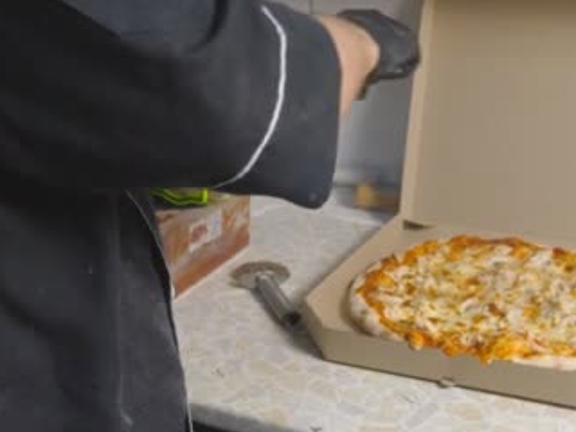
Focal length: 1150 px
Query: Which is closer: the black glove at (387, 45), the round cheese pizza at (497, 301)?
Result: black glove
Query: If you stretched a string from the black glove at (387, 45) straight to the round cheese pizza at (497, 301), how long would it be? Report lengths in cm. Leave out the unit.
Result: 38.9
